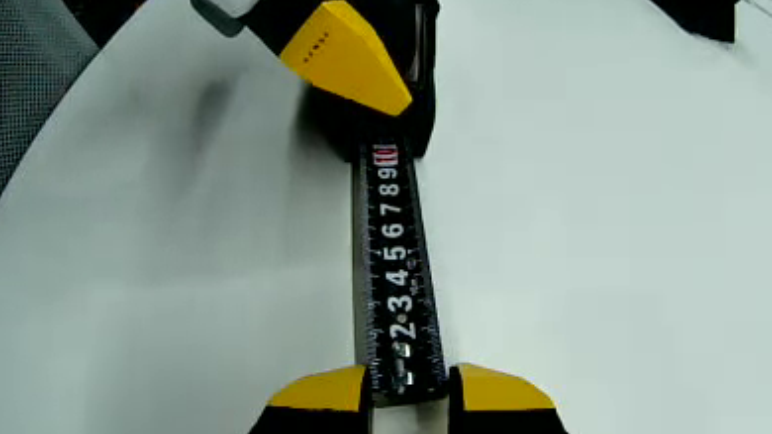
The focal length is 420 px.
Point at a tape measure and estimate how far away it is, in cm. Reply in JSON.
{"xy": [400, 347], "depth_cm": 11.4}
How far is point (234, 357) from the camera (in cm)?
12.8
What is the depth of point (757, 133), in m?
0.233
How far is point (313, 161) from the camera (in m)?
0.199
